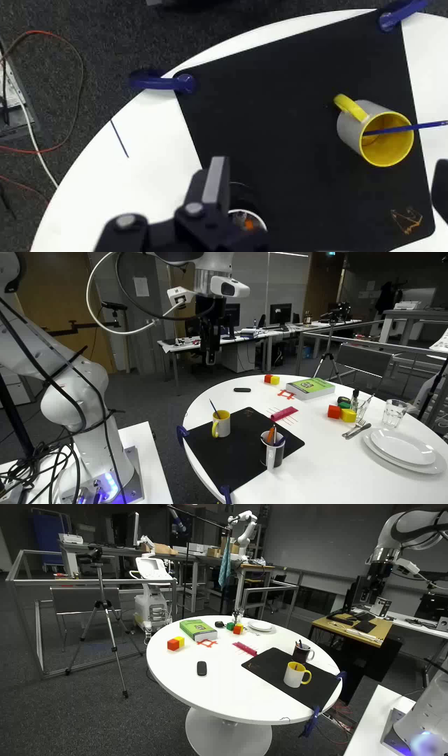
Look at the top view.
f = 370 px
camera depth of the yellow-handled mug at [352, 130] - 0.544 metres
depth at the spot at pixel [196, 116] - 0.589 metres
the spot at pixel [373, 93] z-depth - 0.597 metres
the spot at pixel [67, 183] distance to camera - 0.607 metres
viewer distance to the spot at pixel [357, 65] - 0.583 metres
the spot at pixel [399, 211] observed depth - 0.653 metres
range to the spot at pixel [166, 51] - 1.281 metres
